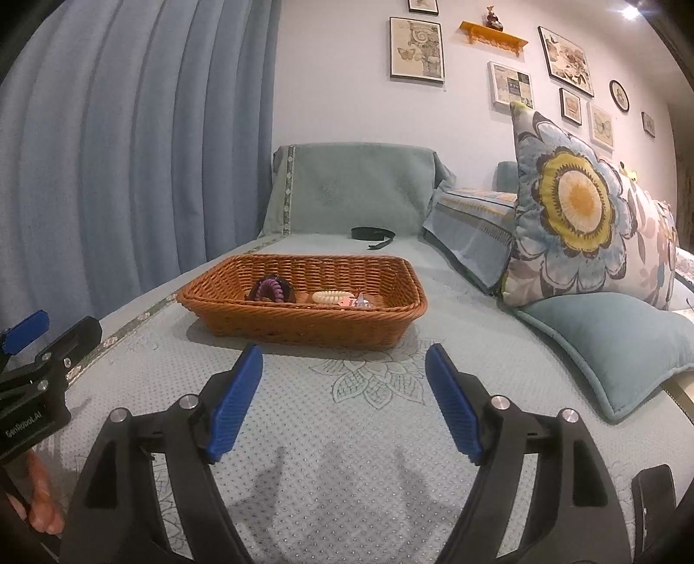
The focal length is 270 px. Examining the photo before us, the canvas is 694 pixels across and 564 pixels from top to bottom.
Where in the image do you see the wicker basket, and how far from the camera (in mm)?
(303, 321), 269 mm

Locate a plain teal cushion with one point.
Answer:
[607, 343]

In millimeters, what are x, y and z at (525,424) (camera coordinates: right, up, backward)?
(52, -41, -57)

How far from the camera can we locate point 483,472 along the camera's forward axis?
1.79 inches

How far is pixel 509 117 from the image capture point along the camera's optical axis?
112.1 cm

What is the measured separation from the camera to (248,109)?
0.985 m

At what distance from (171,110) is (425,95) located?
1.238m

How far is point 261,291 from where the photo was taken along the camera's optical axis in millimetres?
338

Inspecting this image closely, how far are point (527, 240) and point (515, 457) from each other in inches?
17.02

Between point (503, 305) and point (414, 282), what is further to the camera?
point (503, 305)

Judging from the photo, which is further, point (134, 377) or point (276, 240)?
point (276, 240)

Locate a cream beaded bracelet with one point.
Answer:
(328, 296)

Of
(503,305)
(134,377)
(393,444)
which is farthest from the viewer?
(503,305)

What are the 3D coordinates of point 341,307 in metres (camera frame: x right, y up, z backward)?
(-0.005, -0.024, -0.255)

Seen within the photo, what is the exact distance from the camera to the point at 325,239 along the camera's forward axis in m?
1.036

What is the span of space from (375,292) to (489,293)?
26.9 cm

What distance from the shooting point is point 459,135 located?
47.50 inches

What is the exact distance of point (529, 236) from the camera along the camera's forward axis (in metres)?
0.365

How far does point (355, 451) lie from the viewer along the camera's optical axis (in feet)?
0.547

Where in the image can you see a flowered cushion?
(576,208)

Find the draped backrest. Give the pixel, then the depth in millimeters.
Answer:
(355, 191), 1180 millimeters

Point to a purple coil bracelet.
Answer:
[273, 290]

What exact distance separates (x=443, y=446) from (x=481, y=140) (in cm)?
153.4
